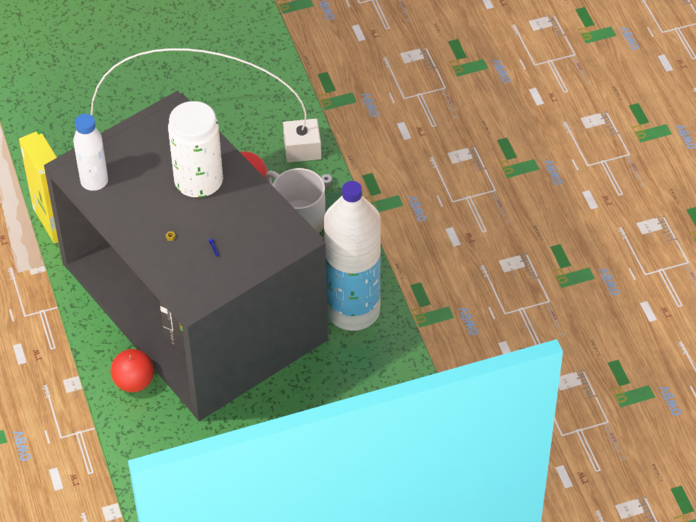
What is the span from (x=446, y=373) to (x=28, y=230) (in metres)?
2.00

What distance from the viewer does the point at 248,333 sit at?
126.81 inches

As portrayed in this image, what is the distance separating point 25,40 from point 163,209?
0.72m

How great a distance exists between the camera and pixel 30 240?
449.0cm

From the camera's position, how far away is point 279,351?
3317mm

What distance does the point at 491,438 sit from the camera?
2771 millimetres

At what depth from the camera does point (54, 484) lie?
13.889ft

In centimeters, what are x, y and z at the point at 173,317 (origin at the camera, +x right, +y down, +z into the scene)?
(-27.4, 8.9, 329.4)

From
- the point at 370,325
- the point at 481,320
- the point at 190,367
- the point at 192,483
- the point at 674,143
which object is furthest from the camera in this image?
the point at 674,143

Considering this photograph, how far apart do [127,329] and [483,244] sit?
138.0cm

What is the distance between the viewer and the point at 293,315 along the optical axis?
3.27 metres

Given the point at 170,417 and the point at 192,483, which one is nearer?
the point at 192,483

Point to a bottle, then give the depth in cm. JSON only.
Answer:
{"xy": [352, 259], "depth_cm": 325.5}

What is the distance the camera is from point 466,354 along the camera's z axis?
4.42 meters

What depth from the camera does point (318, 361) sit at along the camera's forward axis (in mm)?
3369

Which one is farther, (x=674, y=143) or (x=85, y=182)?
(x=674, y=143)

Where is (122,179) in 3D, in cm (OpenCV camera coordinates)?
(-35.2, -12.7, 327.0)

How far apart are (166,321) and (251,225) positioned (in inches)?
8.99
